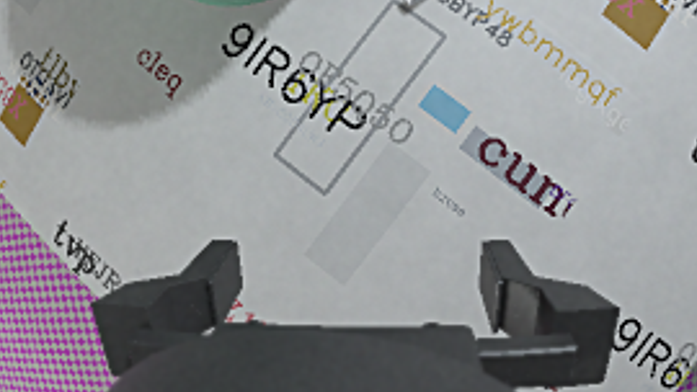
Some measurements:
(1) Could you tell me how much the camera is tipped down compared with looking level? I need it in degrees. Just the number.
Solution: 82
